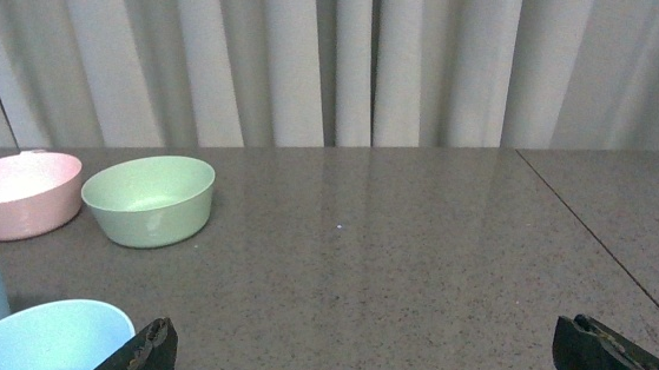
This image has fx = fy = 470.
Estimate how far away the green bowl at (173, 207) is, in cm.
38.8
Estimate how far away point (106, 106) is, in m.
0.615
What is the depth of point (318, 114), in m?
0.616
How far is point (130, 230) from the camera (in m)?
0.394
